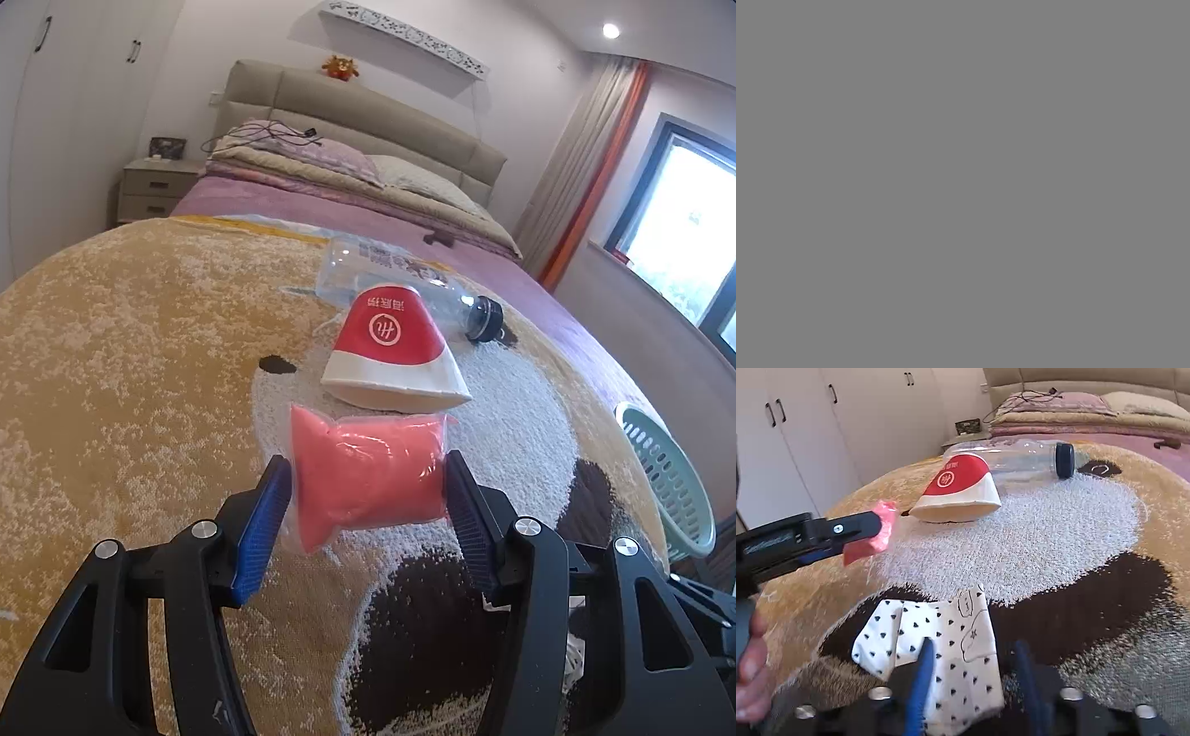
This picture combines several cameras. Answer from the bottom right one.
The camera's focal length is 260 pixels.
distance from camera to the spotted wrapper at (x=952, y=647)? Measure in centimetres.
12.3 centimetres
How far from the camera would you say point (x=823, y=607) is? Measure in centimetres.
20.2 centimetres
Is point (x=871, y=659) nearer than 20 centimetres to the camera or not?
yes
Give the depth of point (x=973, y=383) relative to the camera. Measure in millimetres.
1941 millimetres
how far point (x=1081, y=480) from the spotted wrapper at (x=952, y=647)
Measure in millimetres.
224 millimetres
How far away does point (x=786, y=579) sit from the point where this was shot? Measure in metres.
0.270 metres
